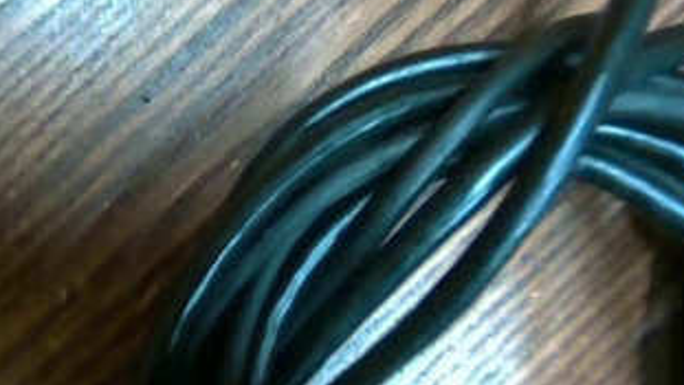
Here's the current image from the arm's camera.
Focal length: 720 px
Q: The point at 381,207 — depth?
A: 9.6cm from the camera.
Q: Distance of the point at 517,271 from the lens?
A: Its depth is about 11.7cm.
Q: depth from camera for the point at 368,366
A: 10.2cm.
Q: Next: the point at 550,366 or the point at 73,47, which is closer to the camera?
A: The point at 73,47, by the look of it.
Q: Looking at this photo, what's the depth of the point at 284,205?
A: It's 9.2cm away.
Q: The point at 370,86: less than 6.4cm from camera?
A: nope
